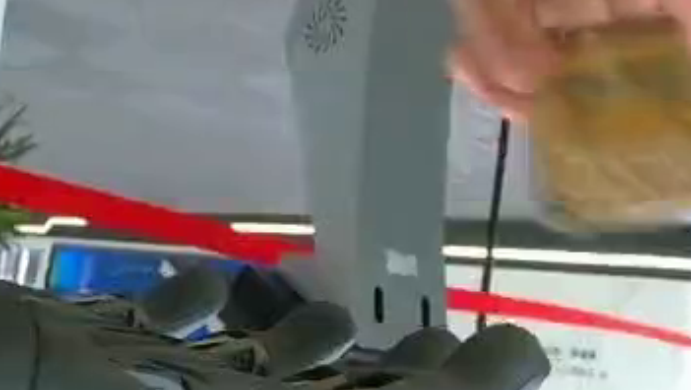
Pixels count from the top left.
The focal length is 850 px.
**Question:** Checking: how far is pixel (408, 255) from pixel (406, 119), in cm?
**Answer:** ~19.7 cm

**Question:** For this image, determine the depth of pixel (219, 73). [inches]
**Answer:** Around 133.0 in.

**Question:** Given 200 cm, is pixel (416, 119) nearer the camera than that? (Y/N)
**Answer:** Y

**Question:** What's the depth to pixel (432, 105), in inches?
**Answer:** Roughly 51.0 in.

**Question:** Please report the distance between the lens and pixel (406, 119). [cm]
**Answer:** Maybe 125.0 cm.

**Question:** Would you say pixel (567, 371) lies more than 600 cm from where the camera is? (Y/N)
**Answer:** N

